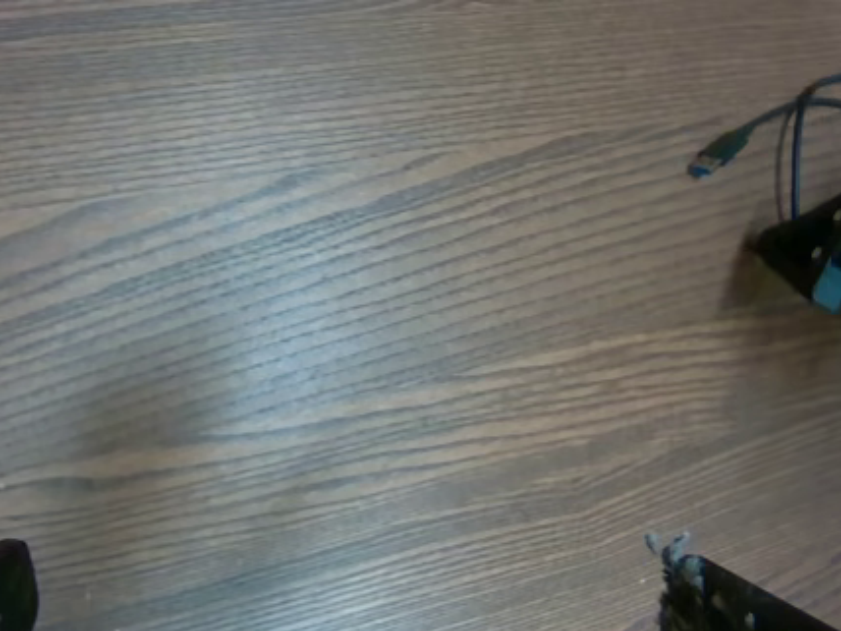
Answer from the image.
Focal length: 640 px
Operator: So is the small plug left of the fingers, or right of them?
Robot: right
Operator: Robot, how far forward along the gripper's axis is the small plug from your fingertips (m)? A rough figure will do.
Robot: around 0.34 metres
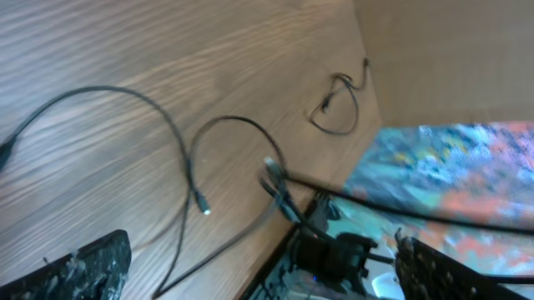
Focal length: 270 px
Operator: So is the small plug near (x=198, y=197) left of the fingers, or right of them?
Robot: left
Operator: Robot, how far forward along the gripper's axis is the small plug near (x=198, y=197) from your fingertips (m)? A rough figure will do.
Robot: around 0.25 metres
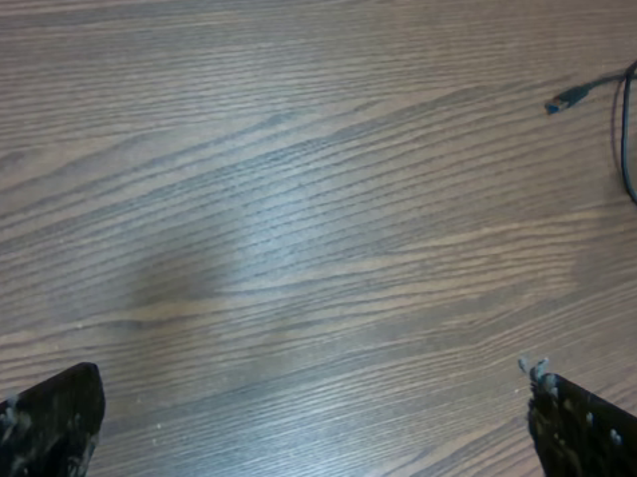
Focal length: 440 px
Operator: So is the small plug near (x=569, y=96) left of the fingers, or right of them?
Robot: right
Operator: Robot, how far forward along the gripper's axis is the small plug near (x=569, y=96) from your fingertips (m)? A rough figure will do.
Robot: around 0.34 metres
